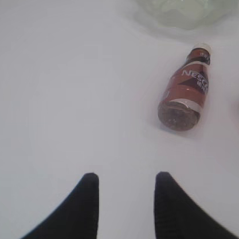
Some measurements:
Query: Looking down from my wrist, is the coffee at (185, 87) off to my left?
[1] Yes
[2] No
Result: 2
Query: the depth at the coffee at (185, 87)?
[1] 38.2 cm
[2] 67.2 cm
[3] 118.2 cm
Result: 1
